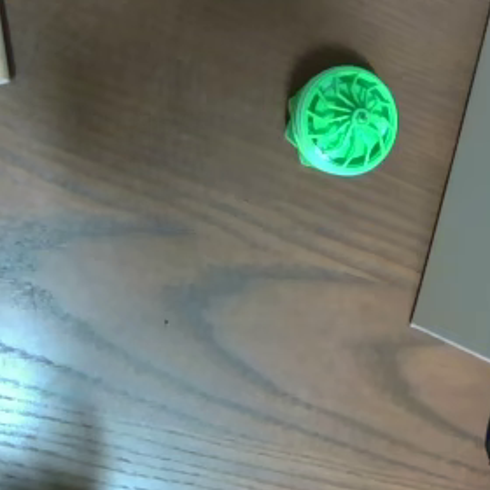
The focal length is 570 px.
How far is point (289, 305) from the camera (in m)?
0.293
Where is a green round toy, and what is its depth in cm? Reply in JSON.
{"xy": [340, 133], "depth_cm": 26.4}
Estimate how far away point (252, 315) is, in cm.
28.9
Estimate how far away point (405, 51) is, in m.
0.299
